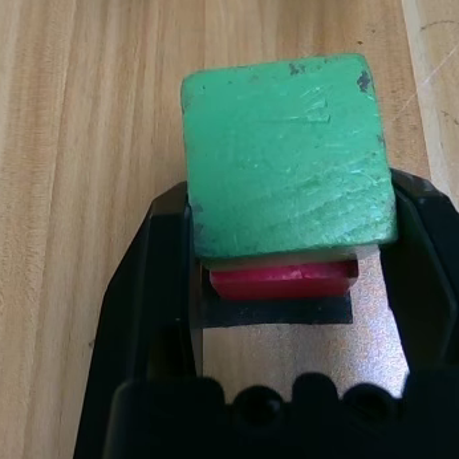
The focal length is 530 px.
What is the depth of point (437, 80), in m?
0.195
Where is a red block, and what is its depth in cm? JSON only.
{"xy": [315, 279], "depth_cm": 12.2}
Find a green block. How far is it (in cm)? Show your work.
Pixel: (288, 173)
Endpoints: (187, 174), (383, 151)
Apparent size = sqrt((383 - 187)^2 + (174 - 151)^2) = 197 px
Physical size ≈ 4.1 cm
Distance = focal length * physical size / apparent size = 530 * 4.1 / 197 = 11.0 cm
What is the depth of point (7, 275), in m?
0.185
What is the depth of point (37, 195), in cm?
19.5
